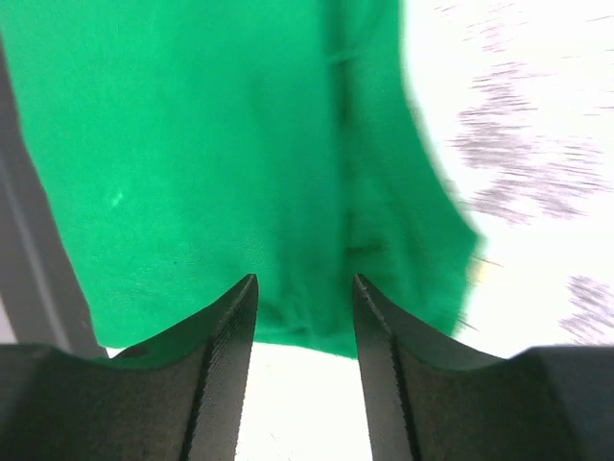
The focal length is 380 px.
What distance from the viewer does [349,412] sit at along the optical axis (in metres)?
0.217

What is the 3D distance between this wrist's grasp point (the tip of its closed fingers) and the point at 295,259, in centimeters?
3.7

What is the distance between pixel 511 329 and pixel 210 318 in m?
0.139

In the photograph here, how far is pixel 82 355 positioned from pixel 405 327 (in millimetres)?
320

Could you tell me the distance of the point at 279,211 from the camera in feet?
0.590

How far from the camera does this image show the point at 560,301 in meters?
0.157

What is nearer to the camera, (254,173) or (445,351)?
(445,351)

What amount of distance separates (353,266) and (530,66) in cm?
10.9

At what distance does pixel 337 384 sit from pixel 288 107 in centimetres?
15.3

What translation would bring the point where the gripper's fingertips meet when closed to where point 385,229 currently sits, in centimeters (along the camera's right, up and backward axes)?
(3.7, 2.2, -2.5)

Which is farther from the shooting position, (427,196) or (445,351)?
(427,196)

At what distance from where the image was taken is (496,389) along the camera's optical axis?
0.140ft

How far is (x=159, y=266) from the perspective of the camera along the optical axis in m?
0.220

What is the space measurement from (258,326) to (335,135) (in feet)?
0.349

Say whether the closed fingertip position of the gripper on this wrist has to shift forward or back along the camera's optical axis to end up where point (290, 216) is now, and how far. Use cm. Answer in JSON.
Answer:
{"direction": "forward", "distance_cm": 2.9}

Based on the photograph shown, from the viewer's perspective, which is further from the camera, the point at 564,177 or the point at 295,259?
the point at 295,259

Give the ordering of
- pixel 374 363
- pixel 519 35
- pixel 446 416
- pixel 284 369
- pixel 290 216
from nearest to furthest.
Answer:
pixel 446 416 < pixel 374 363 < pixel 519 35 < pixel 290 216 < pixel 284 369

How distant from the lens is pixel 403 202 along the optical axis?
0.170 metres

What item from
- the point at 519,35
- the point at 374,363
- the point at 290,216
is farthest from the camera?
the point at 290,216

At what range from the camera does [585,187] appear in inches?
5.67

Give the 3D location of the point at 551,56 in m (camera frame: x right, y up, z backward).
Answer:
(0.091, 0.066, -0.138)

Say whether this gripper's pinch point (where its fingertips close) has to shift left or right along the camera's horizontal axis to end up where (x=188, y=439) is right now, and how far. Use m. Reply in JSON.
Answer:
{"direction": "left", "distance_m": 0.020}

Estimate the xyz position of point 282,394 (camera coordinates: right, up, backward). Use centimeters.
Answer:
(-1.5, -9.9, -23.4)

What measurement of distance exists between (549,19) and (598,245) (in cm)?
8.7

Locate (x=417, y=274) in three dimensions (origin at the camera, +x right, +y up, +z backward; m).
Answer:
(0.052, -0.019, -0.177)

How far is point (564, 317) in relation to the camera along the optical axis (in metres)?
0.158

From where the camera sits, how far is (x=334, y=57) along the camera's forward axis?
165 millimetres
